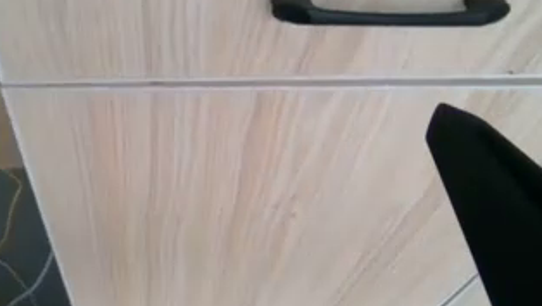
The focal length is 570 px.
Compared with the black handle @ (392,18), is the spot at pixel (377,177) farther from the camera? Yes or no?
yes

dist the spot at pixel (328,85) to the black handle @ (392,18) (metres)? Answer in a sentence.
The estimated distance from the black handle @ (392,18) to the spot at pixel (328,85) is 0.074 meters.

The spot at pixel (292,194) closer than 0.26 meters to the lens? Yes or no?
no

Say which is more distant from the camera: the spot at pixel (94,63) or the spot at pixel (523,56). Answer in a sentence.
Given the spot at pixel (94,63) and the spot at pixel (523,56), the farther one from the lens is the spot at pixel (523,56).

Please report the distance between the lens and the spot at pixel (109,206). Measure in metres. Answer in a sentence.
The distance from the camera to the spot at pixel (109,206) is 0.457 meters.

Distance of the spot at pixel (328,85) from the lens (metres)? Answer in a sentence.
The distance from the camera to the spot at pixel (328,85) is 0.375 meters.

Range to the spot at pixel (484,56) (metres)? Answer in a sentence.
From the lens, the spot at pixel (484,56) is about 0.379 meters away.

